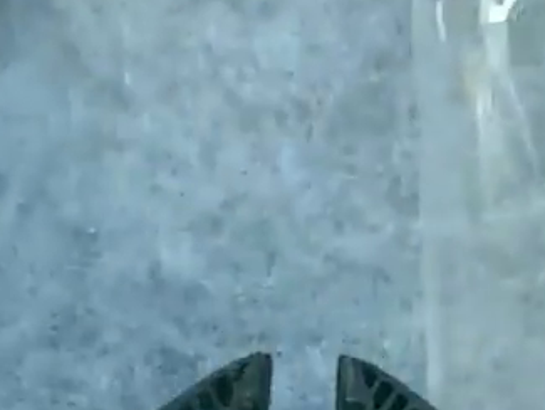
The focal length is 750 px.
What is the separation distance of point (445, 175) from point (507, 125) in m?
0.015

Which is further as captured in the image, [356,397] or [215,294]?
[215,294]

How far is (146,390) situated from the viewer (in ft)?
0.448

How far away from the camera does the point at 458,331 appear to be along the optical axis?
0.133 metres

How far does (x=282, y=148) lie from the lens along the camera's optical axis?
14.2 cm

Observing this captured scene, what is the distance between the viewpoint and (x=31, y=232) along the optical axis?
0.144 metres

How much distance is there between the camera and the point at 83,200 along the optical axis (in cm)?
14.4

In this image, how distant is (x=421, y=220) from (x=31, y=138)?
0.074 m

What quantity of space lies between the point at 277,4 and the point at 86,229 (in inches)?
2.19

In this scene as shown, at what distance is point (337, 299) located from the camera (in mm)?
136

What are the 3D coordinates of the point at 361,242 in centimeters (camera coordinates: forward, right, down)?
(13.7, 1.6, 0.7)

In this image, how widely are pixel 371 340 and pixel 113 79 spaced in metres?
0.069

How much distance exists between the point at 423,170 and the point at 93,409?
0.241 feet

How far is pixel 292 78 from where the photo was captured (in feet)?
0.473

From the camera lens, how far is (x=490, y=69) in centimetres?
14.1

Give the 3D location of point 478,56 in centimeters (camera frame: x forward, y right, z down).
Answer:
(14.2, 3.9, -2.8)

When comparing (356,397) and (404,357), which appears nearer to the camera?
(356,397)

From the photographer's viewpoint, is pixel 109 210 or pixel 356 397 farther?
pixel 109 210

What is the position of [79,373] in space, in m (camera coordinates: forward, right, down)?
(0.138, -0.034, 0.030)

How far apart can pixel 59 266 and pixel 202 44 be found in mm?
49

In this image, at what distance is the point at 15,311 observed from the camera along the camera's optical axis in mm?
142
